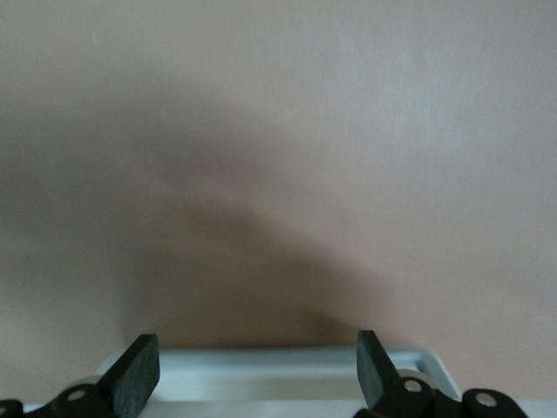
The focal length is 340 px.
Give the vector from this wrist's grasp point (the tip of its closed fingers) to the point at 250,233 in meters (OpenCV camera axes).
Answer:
(-0.014, -0.046, 0.100)

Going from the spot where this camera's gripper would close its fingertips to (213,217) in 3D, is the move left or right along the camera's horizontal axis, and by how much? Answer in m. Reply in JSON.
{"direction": "left", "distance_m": 0.042}

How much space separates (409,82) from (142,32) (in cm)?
18.1

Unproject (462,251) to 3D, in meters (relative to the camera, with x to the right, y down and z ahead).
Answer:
(0.140, 0.030, 0.260)

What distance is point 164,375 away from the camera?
28.1 cm

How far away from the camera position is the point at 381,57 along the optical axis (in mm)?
221

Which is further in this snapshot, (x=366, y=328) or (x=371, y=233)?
(x=366, y=328)

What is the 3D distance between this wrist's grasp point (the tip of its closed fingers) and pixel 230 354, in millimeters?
141

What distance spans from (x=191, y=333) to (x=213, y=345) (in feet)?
0.073

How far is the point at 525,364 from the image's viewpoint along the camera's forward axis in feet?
0.948

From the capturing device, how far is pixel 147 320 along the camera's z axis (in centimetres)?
29.4

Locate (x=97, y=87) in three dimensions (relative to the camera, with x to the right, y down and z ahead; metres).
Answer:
(-0.130, -0.088, 0.235)

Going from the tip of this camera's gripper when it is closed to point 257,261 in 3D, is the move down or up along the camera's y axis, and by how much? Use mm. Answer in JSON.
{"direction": "up", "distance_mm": 23}

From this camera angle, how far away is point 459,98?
0.742 ft

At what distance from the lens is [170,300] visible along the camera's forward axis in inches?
11.30

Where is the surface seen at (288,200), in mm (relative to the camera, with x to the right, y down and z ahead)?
(5, -9, 254)

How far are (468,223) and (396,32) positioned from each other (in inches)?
5.74

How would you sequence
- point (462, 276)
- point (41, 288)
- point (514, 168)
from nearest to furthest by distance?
point (514, 168), point (462, 276), point (41, 288)

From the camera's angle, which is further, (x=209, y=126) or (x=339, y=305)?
(x=339, y=305)

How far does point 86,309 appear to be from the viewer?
0.294m

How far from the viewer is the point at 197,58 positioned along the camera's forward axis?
0.226 metres

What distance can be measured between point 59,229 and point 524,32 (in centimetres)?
36.2

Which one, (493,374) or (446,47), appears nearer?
(446,47)

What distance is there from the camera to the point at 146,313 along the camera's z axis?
0.958 feet

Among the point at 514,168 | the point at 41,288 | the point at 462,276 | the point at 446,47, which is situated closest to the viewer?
the point at 446,47

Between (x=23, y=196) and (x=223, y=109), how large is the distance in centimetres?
17.6

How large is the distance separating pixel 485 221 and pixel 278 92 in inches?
7.07
